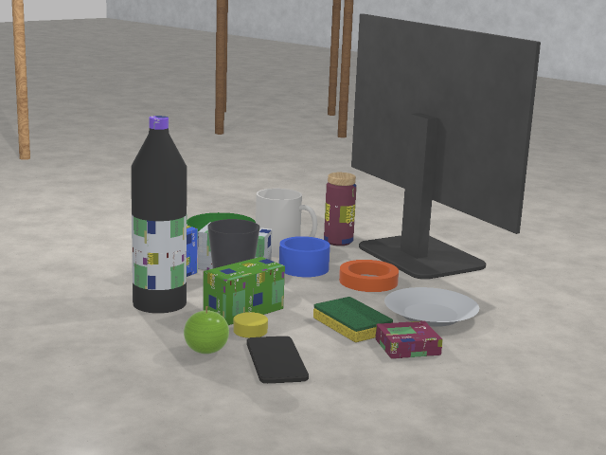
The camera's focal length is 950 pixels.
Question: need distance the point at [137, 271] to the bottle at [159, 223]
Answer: roughly 0.09 m

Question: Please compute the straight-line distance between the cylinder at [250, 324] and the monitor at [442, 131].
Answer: The distance is about 0.56 m.

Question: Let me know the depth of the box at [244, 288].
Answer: That's 1.51 m.

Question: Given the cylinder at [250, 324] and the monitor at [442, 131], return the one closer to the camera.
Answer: Should be the cylinder.

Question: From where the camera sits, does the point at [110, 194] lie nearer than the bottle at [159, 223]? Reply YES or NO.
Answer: NO.

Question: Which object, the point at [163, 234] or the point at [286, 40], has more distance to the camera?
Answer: The point at [286, 40], it's more distant.

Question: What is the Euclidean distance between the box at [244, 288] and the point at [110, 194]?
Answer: That's roughly 0.81 m.

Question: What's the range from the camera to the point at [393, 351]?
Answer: Depth: 1.40 m.

